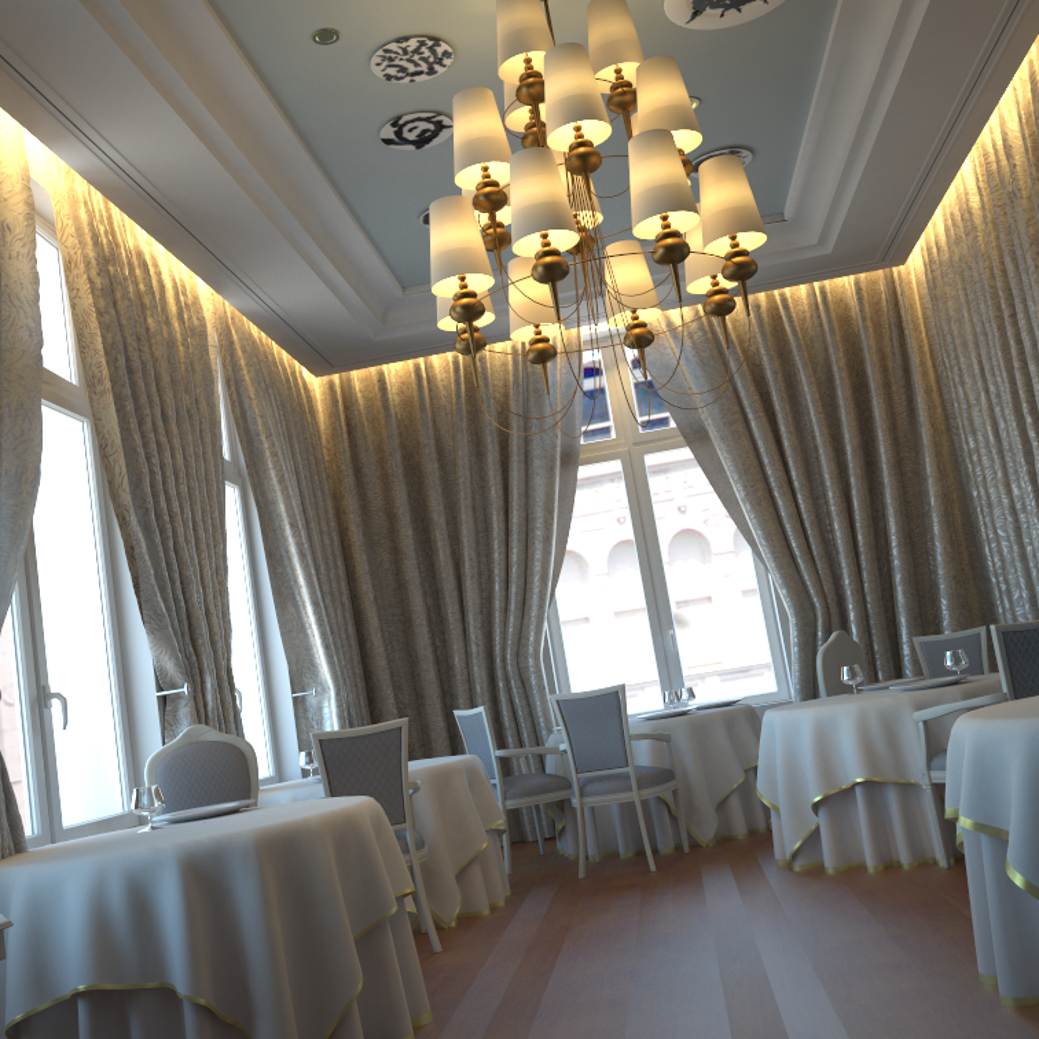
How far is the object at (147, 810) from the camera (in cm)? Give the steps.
Endpoints: (148, 786), (148, 831)
Physical size ≈ 17.6 cm
Size in the image = 831 - 786 = 45 px
Focal length ≈ 1220 px
Depth = focal length * physical size / size in the image = 1220 * 17.6 / 45 = 477.2 cm
